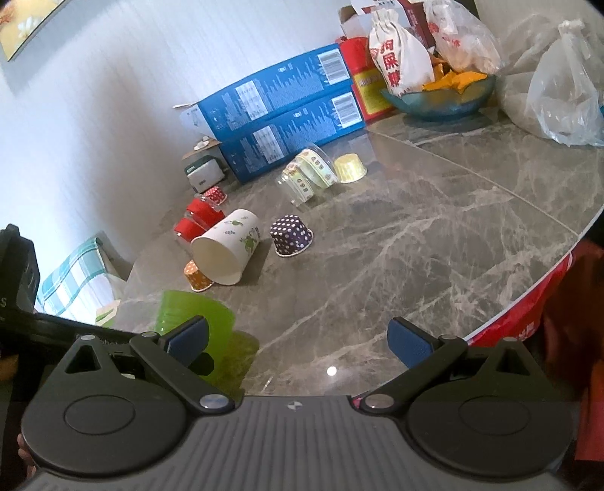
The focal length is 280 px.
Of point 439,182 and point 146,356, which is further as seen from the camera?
point 439,182

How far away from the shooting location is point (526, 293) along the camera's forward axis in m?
0.16

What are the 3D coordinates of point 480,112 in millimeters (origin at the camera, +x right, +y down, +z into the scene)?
(349, -266, 408)

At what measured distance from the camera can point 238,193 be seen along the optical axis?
559 mm

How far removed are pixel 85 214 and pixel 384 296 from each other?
0.97 m

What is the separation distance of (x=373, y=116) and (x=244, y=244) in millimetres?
457

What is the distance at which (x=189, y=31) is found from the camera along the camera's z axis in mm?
564

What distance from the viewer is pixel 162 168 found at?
29.89 inches

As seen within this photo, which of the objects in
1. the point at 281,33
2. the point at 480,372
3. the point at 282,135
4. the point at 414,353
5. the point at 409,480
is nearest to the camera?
the point at 409,480

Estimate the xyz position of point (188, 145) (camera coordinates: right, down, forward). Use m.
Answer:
(-0.322, -0.312, 0.745)

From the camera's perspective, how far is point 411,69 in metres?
0.39

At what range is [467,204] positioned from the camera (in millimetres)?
260

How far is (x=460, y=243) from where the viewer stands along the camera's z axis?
8.98 inches

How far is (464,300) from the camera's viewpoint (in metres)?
0.19

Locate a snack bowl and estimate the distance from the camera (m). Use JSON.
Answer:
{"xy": [442, 98], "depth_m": 0.367}

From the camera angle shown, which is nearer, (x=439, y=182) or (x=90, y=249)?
(x=439, y=182)

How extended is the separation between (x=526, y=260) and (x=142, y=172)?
2.988 ft

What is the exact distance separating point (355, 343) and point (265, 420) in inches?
6.54
